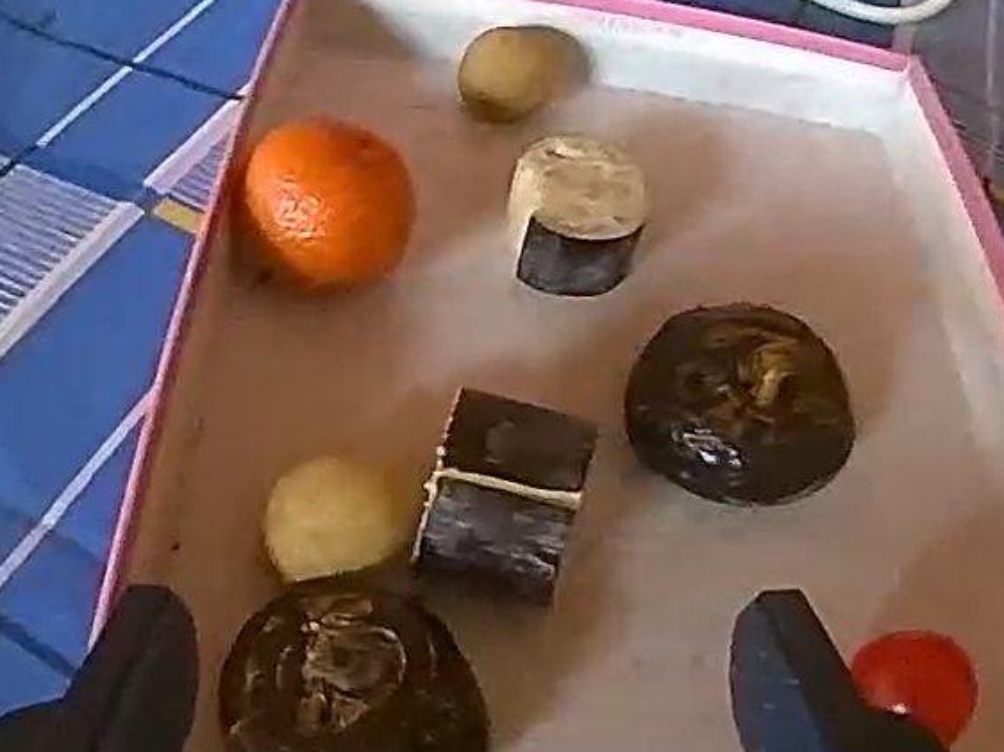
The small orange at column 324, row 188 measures 3.6 centimetres across.
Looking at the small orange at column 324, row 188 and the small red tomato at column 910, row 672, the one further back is the small orange.
